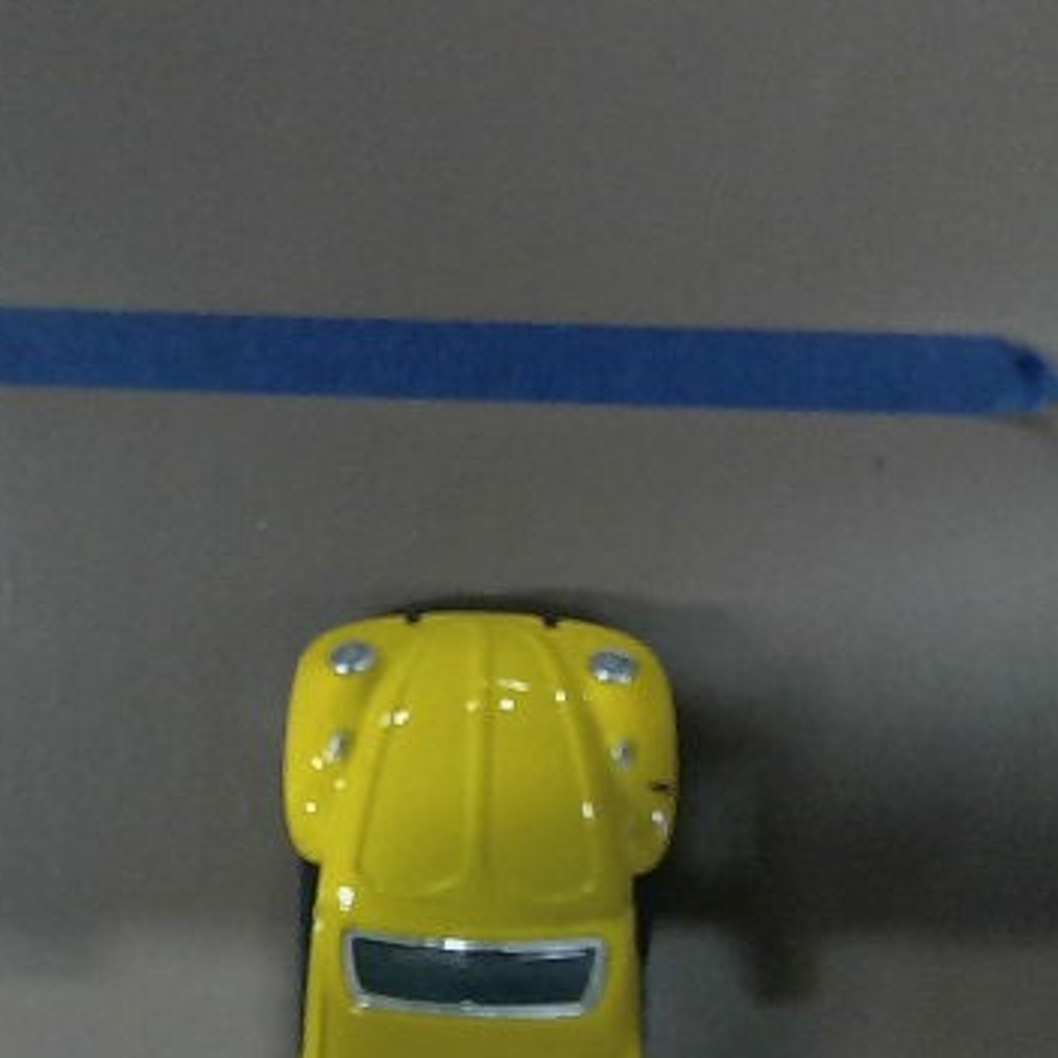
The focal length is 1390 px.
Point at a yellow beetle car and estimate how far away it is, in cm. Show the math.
Pixel: (470, 987)
Edge pixels: (305, 993), (638, 993)
Size in pixels = 638 - 305 = 333 px
True size ≈ 3.9 cm
Distance = focal length · true size / size in pixels = 1390 · 3.9 / 333 = 16.3 cm
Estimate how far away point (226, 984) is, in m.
0.198
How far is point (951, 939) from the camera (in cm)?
19.1
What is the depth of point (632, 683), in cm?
17.0
